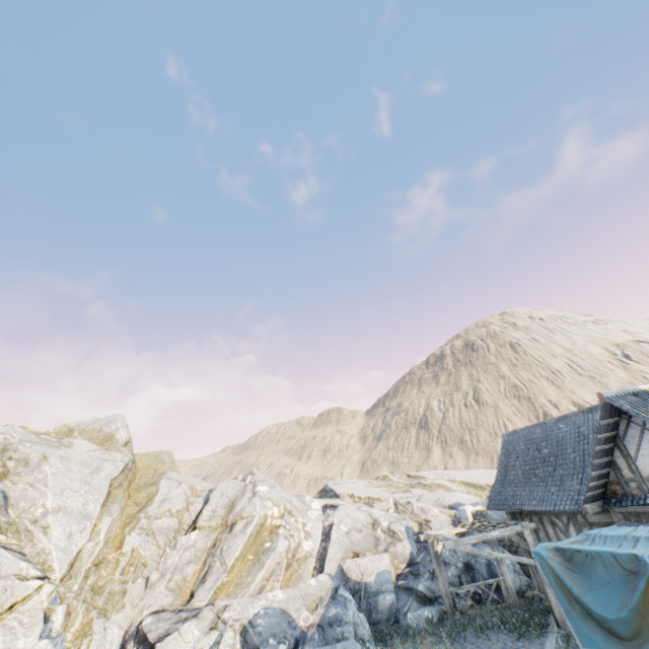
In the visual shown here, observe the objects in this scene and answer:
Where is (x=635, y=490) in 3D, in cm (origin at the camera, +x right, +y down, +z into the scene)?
(911, 486, 951)

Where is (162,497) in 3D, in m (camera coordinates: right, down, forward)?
(-9.42, 10.07, 18.91)

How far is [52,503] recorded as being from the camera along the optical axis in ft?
48.3

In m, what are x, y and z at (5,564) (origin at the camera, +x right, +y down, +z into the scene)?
(-12.08, 9.08, 12.29)

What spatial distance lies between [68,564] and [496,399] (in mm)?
75822

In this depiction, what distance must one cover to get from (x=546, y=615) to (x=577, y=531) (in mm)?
3388

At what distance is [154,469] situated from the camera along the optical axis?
2506 centimetres

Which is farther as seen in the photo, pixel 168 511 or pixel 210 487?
pixel 210 487

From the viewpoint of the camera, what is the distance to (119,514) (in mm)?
16766

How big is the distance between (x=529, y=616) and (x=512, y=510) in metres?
3.36

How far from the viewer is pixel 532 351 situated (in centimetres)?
7969

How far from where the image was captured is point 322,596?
13281 millimetres

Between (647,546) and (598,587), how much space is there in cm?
145

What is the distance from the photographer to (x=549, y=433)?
1398cm

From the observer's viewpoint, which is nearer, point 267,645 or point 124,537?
point 267,645

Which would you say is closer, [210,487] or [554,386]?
[210,487]

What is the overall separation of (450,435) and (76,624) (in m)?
69.1

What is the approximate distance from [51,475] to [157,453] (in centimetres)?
1038

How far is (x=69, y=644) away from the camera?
11766 millimetres

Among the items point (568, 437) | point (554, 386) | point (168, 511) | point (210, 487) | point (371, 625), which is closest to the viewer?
point (568, 437)

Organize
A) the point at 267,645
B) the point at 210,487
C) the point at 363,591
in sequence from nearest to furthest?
1. the point at 267,645
2. the point at 363,591
3. the point at 210,487

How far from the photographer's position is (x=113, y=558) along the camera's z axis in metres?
15.0

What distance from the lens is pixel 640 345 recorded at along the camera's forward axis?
6844 centimetres
